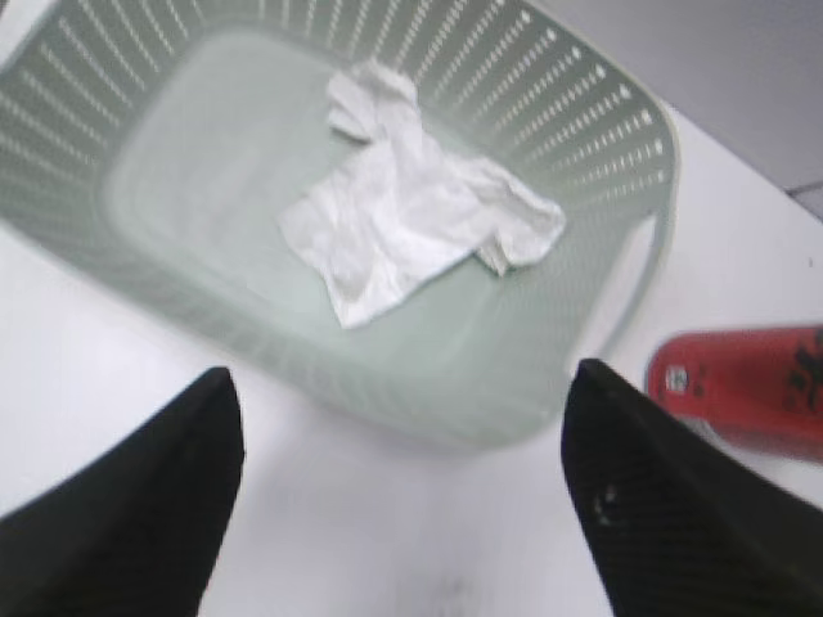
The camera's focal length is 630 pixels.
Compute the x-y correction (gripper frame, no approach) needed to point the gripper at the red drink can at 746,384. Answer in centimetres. 12.8 cm right and 5.9 cm down
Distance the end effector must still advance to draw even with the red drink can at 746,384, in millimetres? 98 mm
